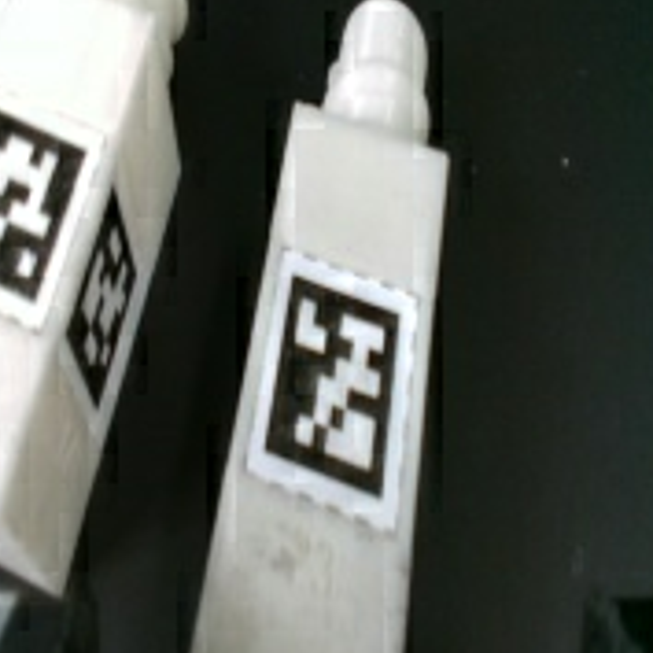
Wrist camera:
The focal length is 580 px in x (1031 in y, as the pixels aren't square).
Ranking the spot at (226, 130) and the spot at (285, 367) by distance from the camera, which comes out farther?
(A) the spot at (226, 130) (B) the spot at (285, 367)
A
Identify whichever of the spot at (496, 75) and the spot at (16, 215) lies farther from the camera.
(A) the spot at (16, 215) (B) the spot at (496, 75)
B
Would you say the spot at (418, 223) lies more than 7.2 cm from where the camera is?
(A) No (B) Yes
B
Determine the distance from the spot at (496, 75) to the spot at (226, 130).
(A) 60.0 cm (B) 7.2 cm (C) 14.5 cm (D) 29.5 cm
B
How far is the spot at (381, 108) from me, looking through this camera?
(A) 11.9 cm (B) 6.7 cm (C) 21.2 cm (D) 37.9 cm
A
